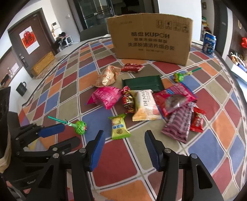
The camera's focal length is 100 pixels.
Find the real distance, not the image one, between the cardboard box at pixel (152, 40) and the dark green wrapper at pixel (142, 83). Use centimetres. The distance separating the cardboard box at pixel (152, 40) and the dark green wrapper at pixel (142, 83) is roughly 13.1 cm.
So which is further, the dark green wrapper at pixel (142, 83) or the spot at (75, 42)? Checking the dark green wrapper at pixel (142, 83) against the spot at (75, 42), the farther from the camera turns out to be the spot at (75, 42).
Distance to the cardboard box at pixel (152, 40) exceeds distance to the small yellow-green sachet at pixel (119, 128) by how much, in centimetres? The front-to-back separation from the small yellow-green sachet at pixel (119, 128) back to the cardboard box at pixel (152, 40) is 5.3 cm.
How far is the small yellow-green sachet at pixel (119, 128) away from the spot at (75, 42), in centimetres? distance from the small yellow-green sachet at pixel (119, 128) to the spot at (75, 42) is roughly 225.0 cm
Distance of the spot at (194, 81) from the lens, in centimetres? The spot at (194, 81) sits 18.9 cm from the camera.
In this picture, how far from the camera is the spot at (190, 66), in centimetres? The range from the camera to the spot at (190, 66) is 22.2 cm.
